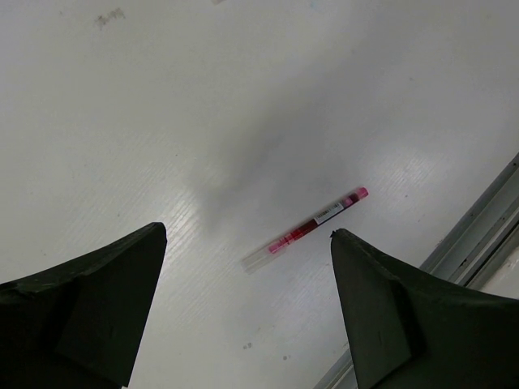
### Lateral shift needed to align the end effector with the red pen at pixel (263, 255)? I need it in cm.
1.0 to the right

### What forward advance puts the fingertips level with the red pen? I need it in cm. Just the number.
7.1

